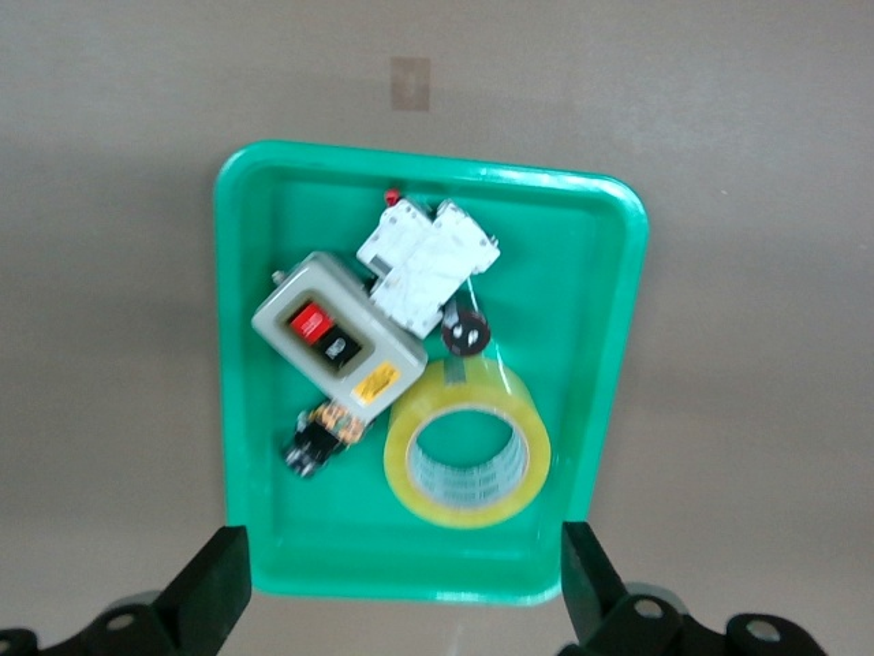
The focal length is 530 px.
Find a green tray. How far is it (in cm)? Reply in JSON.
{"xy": [332, 533], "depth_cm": 42.6}
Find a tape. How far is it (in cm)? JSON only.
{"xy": [459, 498], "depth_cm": 37.4}
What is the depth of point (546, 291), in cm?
36.4
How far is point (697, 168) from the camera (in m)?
0.34
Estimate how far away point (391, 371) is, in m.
0.33
